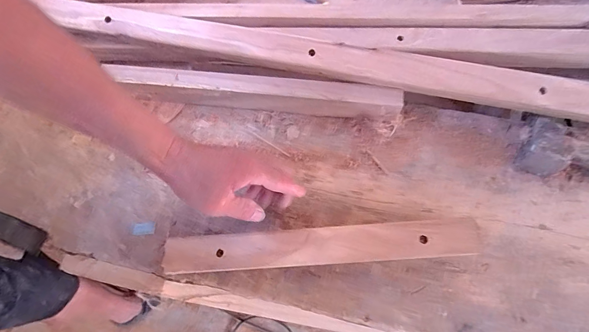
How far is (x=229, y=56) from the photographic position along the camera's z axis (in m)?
0.455

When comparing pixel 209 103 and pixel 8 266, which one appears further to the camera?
pixel 8 266

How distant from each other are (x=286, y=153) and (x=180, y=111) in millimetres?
185

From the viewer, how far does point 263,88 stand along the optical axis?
1.495ft

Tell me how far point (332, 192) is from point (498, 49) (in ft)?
0.997

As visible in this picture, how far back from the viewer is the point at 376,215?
412 mm

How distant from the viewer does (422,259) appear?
1.273 feet

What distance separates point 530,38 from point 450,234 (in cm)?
30.1

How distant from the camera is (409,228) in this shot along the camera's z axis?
14.62 inches

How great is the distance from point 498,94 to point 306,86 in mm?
249

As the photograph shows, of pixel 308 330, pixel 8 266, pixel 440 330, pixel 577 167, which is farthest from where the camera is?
pixel 308 330

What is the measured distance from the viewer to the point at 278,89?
45.4 cm

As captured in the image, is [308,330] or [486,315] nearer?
[486,315]

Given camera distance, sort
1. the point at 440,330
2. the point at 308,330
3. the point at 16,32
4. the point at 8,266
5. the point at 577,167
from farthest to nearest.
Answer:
1. the point at 308,330
2. the point at 8,266
3. the point at 577,167
4. the point at 440,330
5. the point at 16,32

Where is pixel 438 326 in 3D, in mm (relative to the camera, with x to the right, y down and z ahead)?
(161, 179, 359)

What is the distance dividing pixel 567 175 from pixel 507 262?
14.6cm

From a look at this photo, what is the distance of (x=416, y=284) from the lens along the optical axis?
38.0cm

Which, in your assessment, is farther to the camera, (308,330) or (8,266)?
(308,330)

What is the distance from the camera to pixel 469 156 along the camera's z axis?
437 mm

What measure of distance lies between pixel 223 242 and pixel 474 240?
28.5 centimetres

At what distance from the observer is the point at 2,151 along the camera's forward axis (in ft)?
1.601

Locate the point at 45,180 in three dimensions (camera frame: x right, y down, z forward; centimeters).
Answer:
(-35.6, 2.1, 45.9)

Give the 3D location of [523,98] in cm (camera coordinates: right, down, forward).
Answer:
(28.9, -8.5, 40.5)
